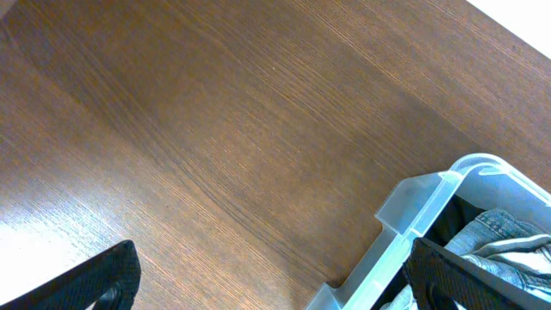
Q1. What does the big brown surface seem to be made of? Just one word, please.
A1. Wood

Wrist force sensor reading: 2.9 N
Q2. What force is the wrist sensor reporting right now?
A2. 2.9 N

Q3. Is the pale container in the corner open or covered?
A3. It is open at the top, so the fabric inside can be seen.

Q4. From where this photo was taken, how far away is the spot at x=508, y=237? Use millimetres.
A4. 329

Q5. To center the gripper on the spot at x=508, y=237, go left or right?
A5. right

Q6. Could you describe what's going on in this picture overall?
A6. The camera looks down on a brown surface with visible grain and a bright patch of glare at the lower left. At the lower right is a pale plastic container with some fabric inside, including blue and striped pieces. Two dark gripper fingers poke in from the bottom edge.

